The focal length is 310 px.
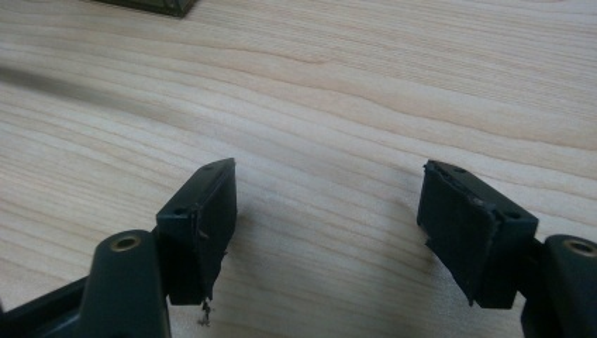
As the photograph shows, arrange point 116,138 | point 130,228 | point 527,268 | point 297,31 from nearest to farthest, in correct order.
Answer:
point 527,268, point 130,228, point 116,138, point 297,31

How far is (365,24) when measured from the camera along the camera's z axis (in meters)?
0.193

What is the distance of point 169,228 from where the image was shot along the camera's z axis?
0.069 m

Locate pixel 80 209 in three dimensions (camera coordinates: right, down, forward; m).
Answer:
(-0.102, 0.019, 0.142)

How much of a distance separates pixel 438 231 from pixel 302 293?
6.1cm

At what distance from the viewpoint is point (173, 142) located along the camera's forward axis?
6.18 inches

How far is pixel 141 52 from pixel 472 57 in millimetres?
198

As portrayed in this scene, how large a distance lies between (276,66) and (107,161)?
103 mm

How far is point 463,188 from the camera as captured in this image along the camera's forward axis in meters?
0.081

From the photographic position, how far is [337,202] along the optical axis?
141mm

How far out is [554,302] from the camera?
0.186 ft

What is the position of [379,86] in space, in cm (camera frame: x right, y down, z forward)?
(4.5, -4.6, 17.0)

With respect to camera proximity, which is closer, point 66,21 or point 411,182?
point 411,182

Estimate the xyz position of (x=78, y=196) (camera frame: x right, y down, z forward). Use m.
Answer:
(-0.105, 0.013, 0.145)

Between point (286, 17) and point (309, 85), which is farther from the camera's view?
point (286, 17)

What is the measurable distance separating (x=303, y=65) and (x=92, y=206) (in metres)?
0.131

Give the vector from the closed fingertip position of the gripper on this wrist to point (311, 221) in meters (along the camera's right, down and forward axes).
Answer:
(-0.003, 0.017, 0.025)

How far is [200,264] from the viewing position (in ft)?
0.237

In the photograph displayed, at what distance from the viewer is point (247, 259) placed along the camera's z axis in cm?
13.0

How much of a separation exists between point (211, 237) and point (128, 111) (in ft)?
0.399

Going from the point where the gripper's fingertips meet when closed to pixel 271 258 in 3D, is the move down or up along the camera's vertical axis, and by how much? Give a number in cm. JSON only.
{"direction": "down", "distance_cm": 3.2}

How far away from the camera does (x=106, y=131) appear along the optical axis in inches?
6.33

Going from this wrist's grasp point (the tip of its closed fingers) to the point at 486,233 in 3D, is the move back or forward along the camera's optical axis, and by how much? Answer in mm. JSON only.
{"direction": "back", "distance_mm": 42}

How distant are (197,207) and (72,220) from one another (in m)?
0.107

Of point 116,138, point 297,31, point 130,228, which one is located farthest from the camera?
point 297,31

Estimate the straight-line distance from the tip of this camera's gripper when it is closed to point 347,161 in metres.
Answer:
0.042

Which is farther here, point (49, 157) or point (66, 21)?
point (66, 21)
